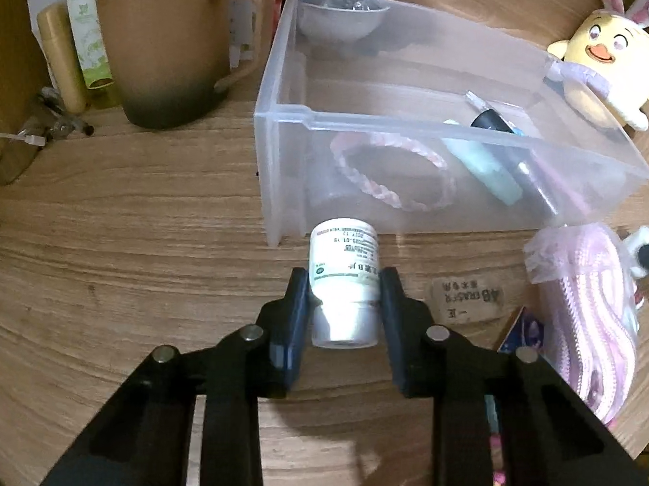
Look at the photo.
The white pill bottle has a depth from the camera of 0.115 m.
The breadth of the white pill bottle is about 0.026 m.
